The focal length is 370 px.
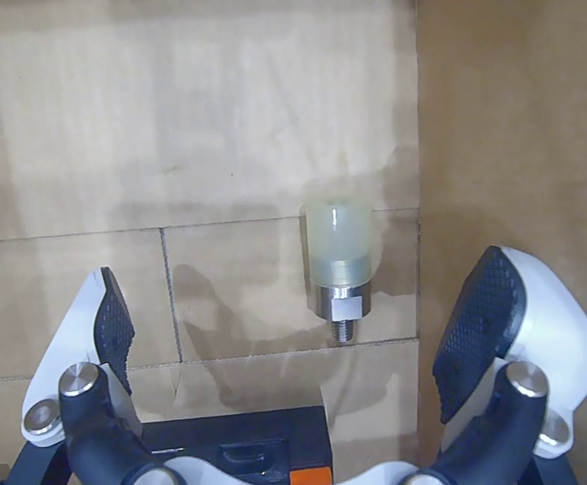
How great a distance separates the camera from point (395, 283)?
0.185 m

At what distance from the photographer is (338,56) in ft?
0.517

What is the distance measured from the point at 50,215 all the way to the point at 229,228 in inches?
2.98

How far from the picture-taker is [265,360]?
0.605 ft

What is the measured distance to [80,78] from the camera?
0.146 metres

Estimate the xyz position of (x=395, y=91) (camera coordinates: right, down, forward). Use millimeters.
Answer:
(46, -67, 164)

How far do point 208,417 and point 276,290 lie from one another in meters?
0.072

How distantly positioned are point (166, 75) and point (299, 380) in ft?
0.508

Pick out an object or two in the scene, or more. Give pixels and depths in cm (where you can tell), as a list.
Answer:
- box floor (117, 128): 15.2 cm
- box walls (573, 88)
- small cylinder (336, 264): 15.6 cm

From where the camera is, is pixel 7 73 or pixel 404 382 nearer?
pixel 7 73

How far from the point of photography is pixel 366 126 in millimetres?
166

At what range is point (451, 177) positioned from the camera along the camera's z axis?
0.481 ft

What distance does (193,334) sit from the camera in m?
0.177

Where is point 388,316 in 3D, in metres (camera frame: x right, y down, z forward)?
(0.048, 0.039, 0.189)

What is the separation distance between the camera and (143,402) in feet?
0.596

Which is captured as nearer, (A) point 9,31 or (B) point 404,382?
(A) point 9,31

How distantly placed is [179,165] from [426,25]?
0.400ft
